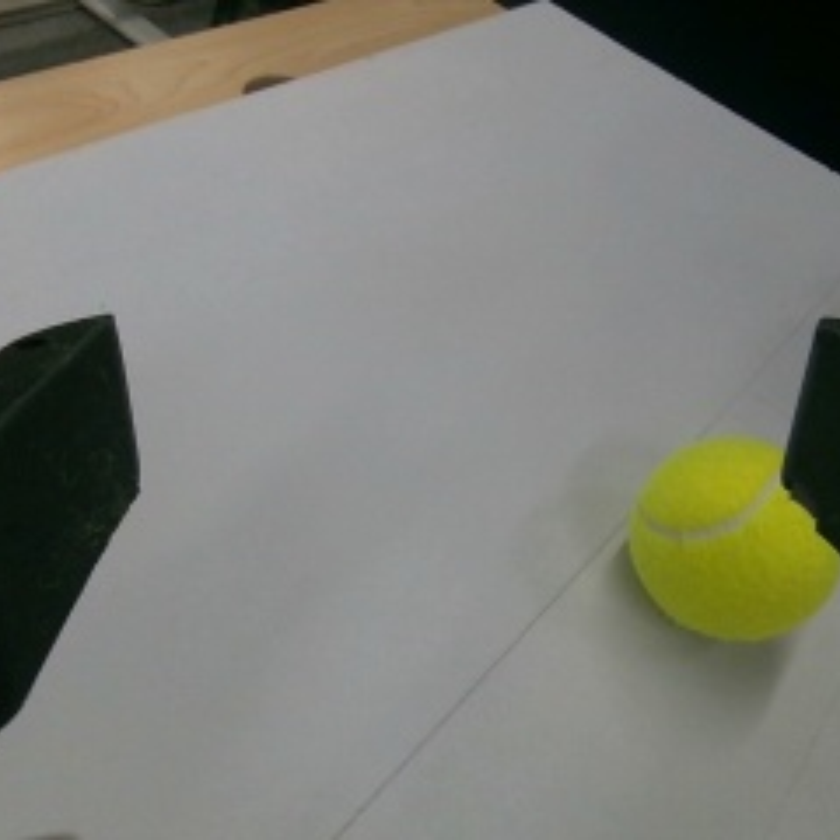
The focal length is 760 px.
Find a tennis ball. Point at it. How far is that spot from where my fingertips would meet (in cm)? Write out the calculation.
Where the fingertips would meet: pixel (446, 387), depth ≈ 10.8 cm
Tennis ball: pixel (729, 551), depth ≈ 22.6 cm
Ahead = object depth - fingertip depth = 22.6 - 10.8 = 11.8 cm
Right of the fingertips ≈ 9.0 cm
Down from the fingertips ≈ 4.4 cm
Distance = √(ahead² + right² + down²) = √(11.8² + 9.0² + 4.4²) = 15.5 cm
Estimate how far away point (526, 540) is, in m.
0.28
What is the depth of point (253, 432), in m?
0.28
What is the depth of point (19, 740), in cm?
20.4
